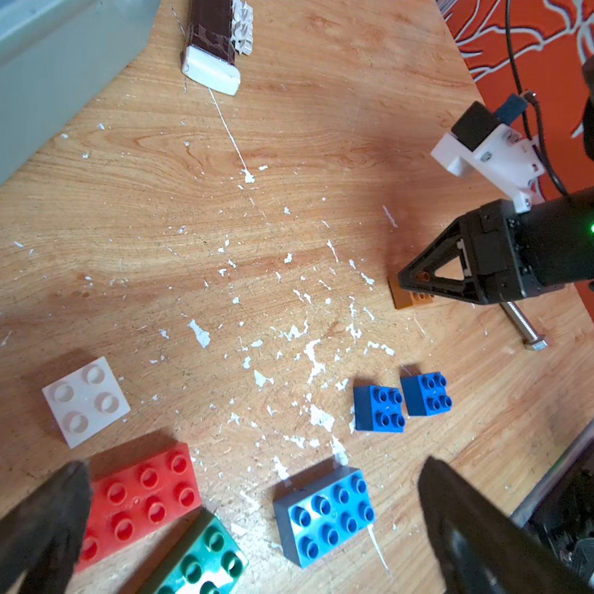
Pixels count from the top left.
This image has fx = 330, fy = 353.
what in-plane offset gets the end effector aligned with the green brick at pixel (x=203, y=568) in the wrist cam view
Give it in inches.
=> The horizontal and vertical correction to target the green brick at pixel (x=203, y=568) is 1.0 in to the left and 4.4 in down.
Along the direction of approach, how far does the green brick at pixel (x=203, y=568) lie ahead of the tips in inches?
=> For the fingertips to be even with the green brick at pixel (x=203, y=568), the arm must advance 1.2 in.
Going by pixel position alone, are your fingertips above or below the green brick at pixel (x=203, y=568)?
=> The fingertips appear above the green brick at pixel (x=203, y=568) in the 2D image.
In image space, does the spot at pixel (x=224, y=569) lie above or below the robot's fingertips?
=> In the frame, the spot at pixel (x=224, y=569) is below the robot's fingertips.
